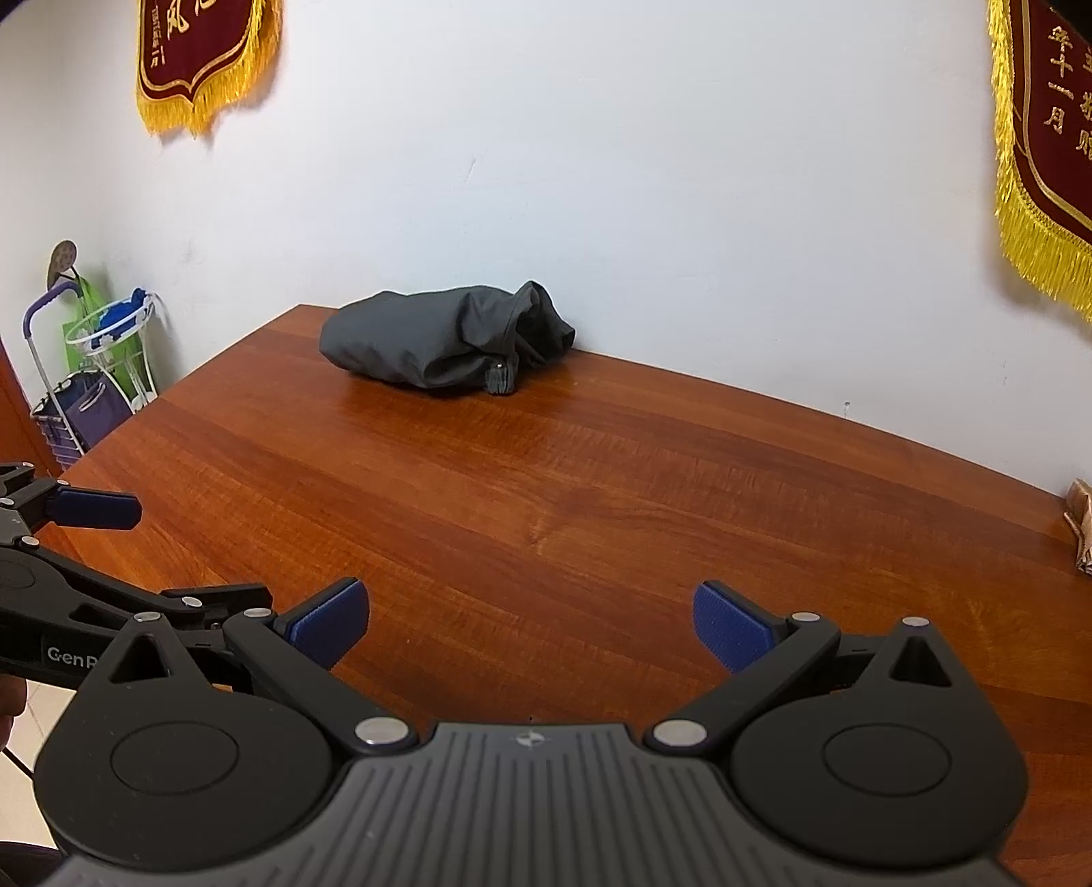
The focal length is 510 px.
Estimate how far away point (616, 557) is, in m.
0.450
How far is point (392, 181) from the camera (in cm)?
70.2
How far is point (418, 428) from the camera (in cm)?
61.0
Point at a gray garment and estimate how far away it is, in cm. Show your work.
Location: (471, 337)
Edges: (443, 291), (450, 386)
Apparent size = √((450 - 443)² + (386 - 291)²) = 95 px
Real size ≈ 11.7 cm
Depth = focal length × real size / apparent size = 510 × 11.7 / 95 = 62.8 cm
